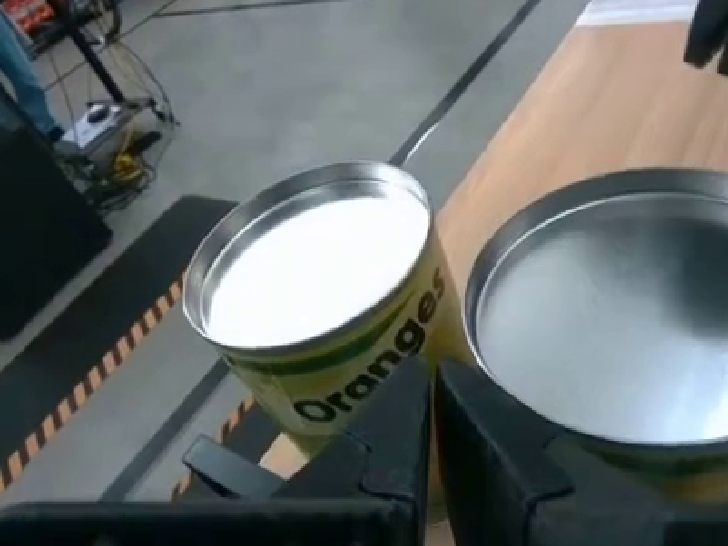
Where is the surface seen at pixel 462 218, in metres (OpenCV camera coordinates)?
(0.047, -0.026, 0.282)

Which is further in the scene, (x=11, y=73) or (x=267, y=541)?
(x=11, y=73)

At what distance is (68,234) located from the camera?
2286 mm

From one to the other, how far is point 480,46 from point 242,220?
2.67 metres

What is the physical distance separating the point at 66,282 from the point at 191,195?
599mm

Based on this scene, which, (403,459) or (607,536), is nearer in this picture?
(607,536)

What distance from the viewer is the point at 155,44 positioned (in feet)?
13.75

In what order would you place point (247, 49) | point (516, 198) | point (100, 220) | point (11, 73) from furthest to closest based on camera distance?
1. point (247, 49)
2. point (11, 73)
3. point (100, 220)
4. point (516, 198)

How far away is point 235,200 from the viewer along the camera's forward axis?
2.35 meters

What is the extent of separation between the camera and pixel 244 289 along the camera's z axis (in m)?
0.14

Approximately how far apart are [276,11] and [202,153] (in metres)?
1.56

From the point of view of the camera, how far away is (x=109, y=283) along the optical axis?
7.273ft

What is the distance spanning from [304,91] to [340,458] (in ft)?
9.64

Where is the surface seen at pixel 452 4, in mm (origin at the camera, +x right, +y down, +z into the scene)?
(454, -1371, 2988)

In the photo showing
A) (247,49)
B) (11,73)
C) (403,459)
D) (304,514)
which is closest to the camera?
(304,514)

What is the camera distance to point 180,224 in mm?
2360

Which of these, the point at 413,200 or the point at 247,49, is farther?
the point at 247,49

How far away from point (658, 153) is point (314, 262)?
20.7cm

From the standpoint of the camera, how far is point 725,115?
27.5cm

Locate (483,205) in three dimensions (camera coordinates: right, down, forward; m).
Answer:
(0.058, -0.033, 0.284)

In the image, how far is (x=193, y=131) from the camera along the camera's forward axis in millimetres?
2949

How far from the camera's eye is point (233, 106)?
9.857 feet

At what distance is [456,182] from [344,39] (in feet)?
5.17
